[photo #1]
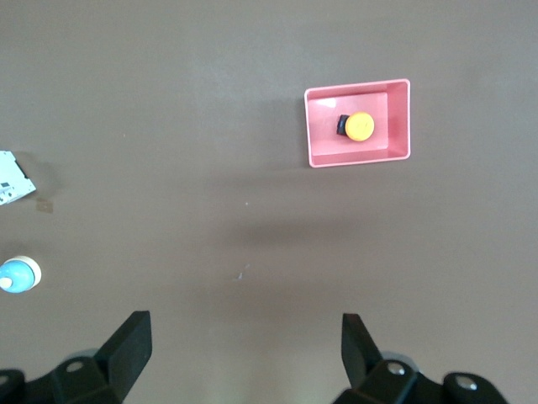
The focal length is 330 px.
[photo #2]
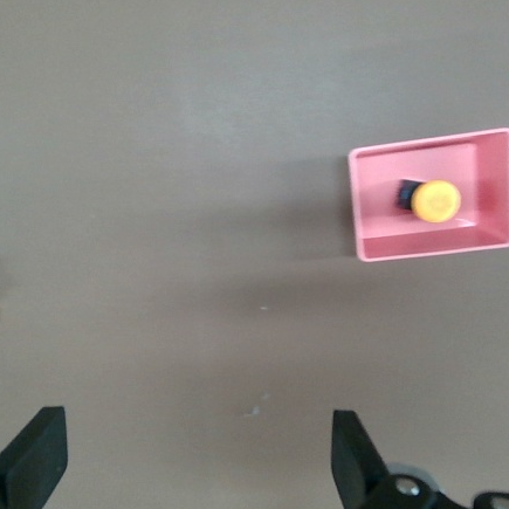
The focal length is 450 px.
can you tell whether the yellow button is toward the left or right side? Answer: Right
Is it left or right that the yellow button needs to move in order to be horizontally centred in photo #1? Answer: Left
